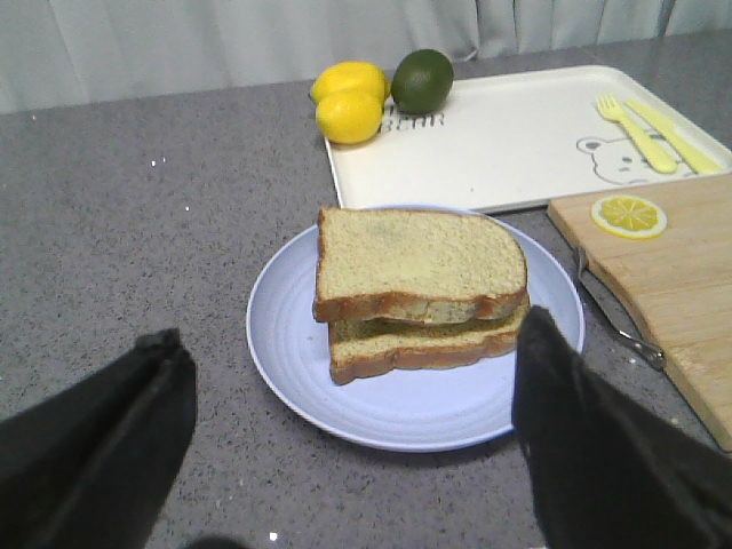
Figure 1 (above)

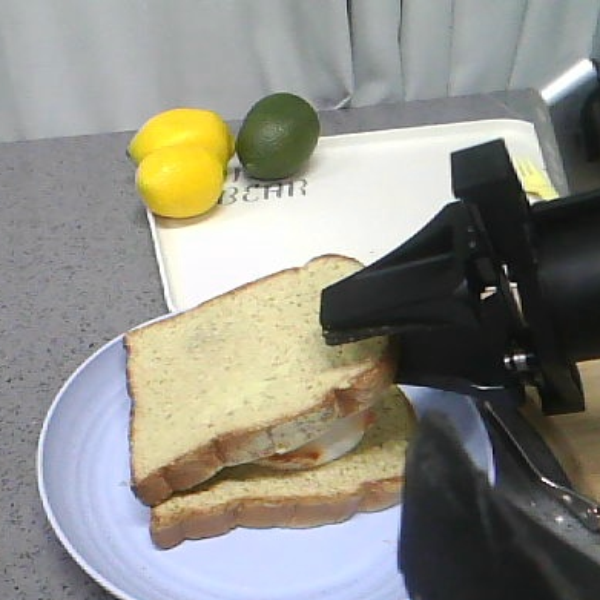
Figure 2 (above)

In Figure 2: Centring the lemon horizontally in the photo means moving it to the right.
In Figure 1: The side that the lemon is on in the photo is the right.
